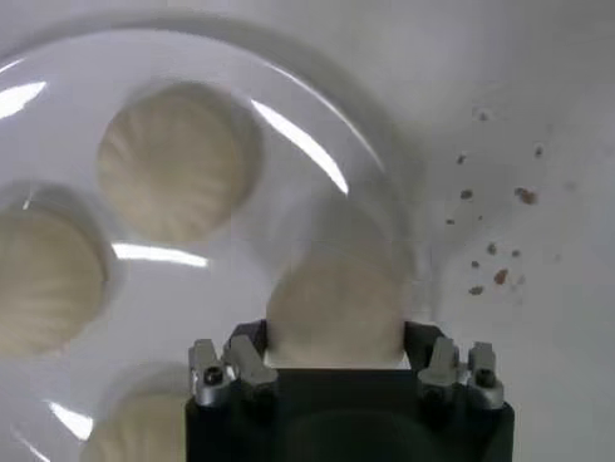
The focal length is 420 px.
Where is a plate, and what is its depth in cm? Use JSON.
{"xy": [299, 138], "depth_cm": 24.7}
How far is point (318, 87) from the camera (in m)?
0.26
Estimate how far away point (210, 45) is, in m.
0.23
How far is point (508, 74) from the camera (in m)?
0.27
